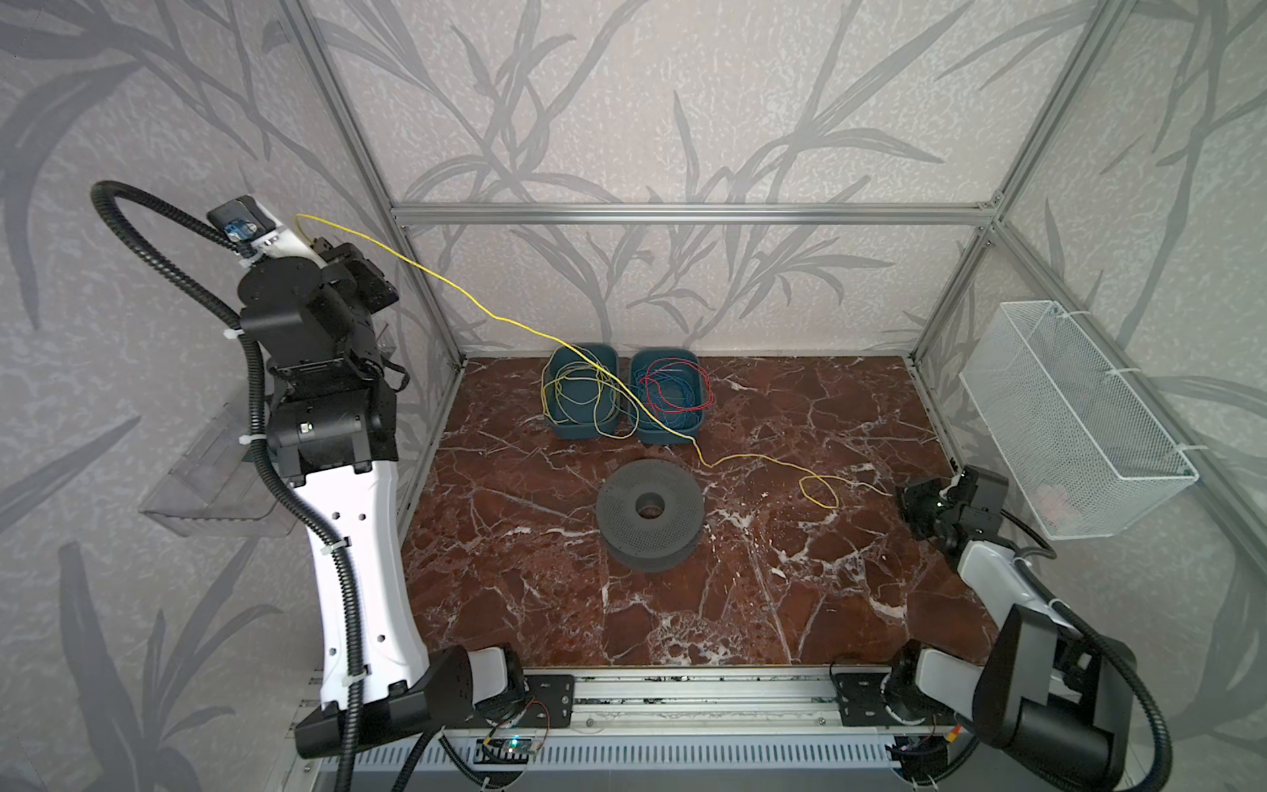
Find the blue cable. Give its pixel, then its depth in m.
(671, 394), 1.165 m
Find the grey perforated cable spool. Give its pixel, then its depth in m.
(650, 511), 0.960 m
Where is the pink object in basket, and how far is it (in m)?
(1050, 499), 0.747 m
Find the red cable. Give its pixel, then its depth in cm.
(650, 381), 106.3 cm
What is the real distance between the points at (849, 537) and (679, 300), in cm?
63.9
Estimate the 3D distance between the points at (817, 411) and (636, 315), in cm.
48.7
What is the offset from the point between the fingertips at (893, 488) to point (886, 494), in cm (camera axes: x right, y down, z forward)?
-1.7, 0.9, -1.1
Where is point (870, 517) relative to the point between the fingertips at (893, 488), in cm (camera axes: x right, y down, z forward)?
-1.9, 6.9, 5.7
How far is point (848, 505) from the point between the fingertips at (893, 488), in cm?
10.2
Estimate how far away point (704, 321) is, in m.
1.212
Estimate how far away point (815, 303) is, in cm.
117.1
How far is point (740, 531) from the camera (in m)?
0.937
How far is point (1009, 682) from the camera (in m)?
0.426
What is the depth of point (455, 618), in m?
0.835
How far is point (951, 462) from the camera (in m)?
1.058
